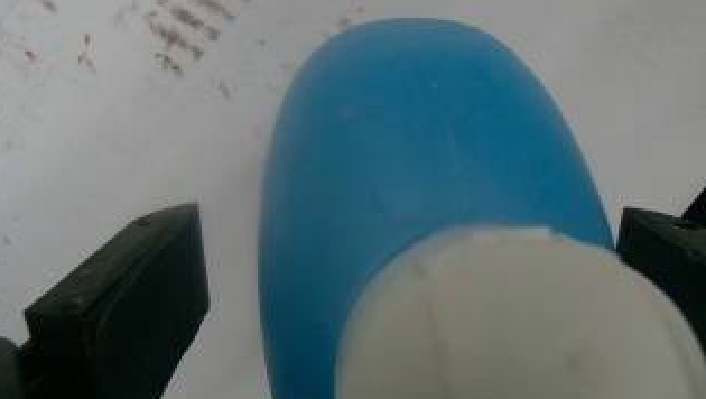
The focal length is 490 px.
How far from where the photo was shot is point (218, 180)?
22.3 centimetres

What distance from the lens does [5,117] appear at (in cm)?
21.7

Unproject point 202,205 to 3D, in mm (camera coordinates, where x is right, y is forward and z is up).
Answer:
(-69, 223, -3)

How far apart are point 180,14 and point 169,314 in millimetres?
179

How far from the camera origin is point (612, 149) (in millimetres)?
235

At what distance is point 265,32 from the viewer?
0.728ft

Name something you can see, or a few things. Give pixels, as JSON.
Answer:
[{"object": "blue bottle", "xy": [409, 137]}, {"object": "white cap", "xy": [523, 357]}]

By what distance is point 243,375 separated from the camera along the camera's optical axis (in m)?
0.228

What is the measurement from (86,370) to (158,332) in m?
0.016

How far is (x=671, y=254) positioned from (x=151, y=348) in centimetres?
8.5

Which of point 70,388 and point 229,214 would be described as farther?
point 229,214

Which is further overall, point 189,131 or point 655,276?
point 189,131

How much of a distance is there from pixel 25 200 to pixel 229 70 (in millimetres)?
109

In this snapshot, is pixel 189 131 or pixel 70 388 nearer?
pixel 70 388

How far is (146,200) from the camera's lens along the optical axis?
0.222m

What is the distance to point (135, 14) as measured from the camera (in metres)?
0.218

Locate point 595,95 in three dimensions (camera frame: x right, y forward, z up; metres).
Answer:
(0.117, 0.234, 0.051)

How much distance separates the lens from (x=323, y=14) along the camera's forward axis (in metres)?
0.223
